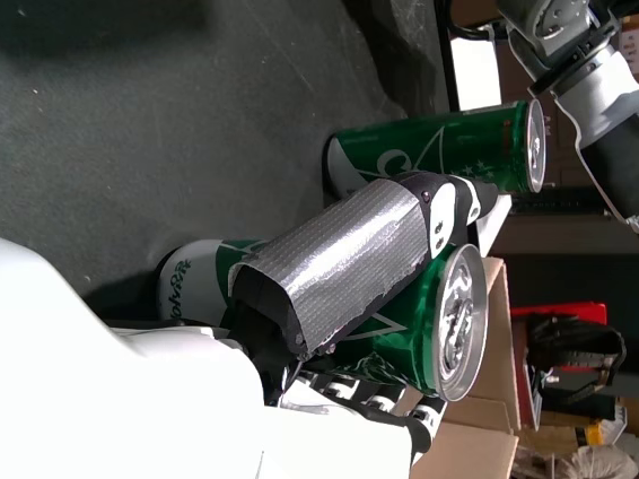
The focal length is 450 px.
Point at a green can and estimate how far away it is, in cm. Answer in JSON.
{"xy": [491, 144], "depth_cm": 23.7}
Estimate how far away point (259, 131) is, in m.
0.24
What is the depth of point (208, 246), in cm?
18.0
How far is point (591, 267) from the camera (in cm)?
293.9
